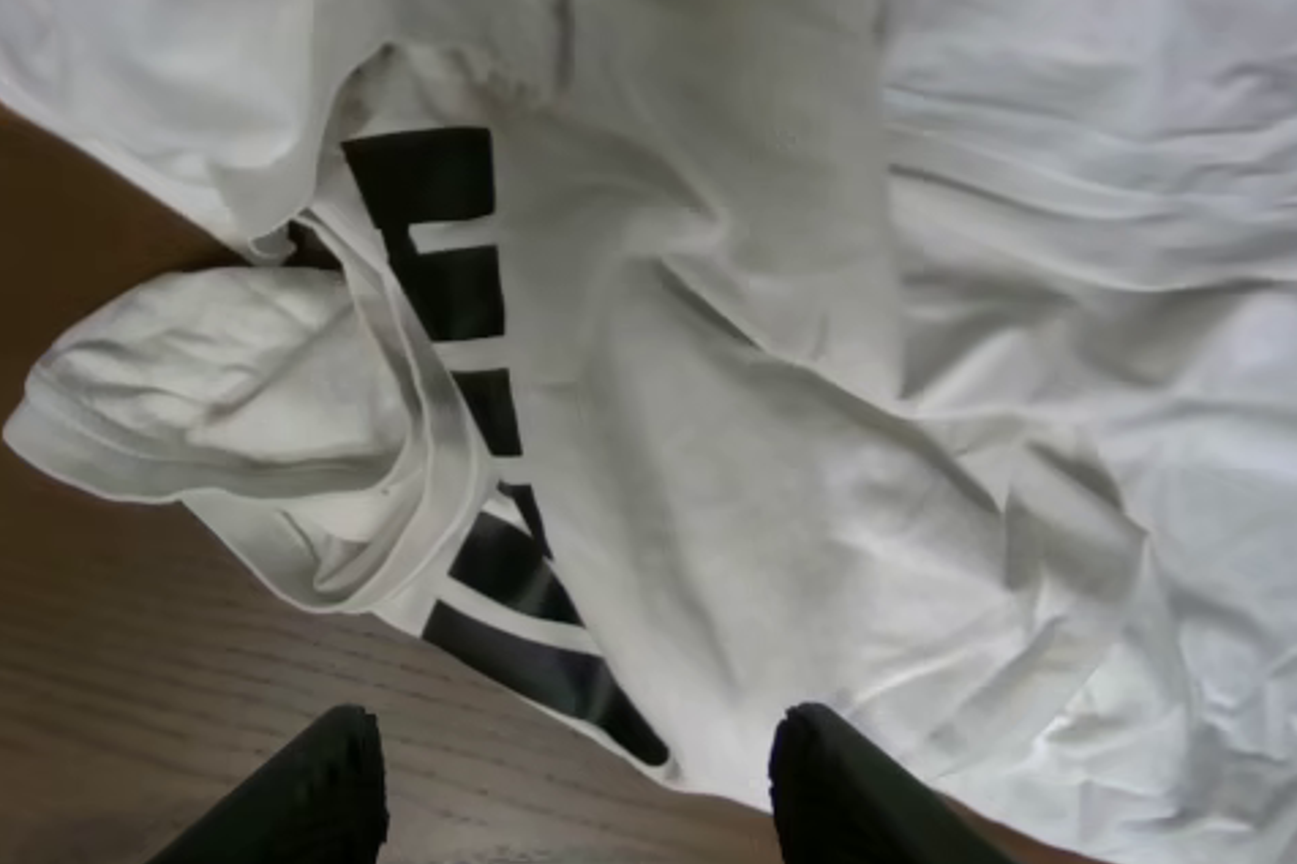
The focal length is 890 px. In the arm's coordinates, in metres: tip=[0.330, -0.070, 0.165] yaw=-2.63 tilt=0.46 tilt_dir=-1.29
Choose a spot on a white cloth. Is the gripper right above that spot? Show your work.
White cloth: at (971, 344)
Spot straight below the gripper: (515, 548)
Offset right in the picture ≈ 0.143 m
Offset up in the picture ≈ 0.062 m
Picture right, in the arm's axes = (cos(yaw), sin(yaw)) = (cos(-2.63), sin(-2.63)) = (-0.872, -0.490)
Picture up, in the arm's axes = (-sin(yaw), cos(yaw)) = (0.490, -0.872)
Move = offset right * picture right + offset up * picture up = 0.143 * (-0.872, -0.490) + 0.062 * (0.490, -0.872) = (-0.094, -0.124) m
New position = tip + move = (0.330, -0.070) + (-0.094, -0.124) = (0.236, -0.194) m
Distance to move = sqrt((-0.094)^2 + (-0.124)^2) = 0.156 m
Lined up (within 0.02 m)? 0.156 >= 0.02, so no
